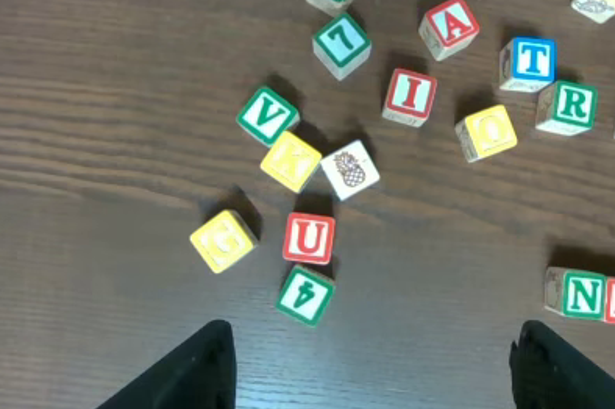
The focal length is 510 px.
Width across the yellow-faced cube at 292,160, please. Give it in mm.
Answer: 30
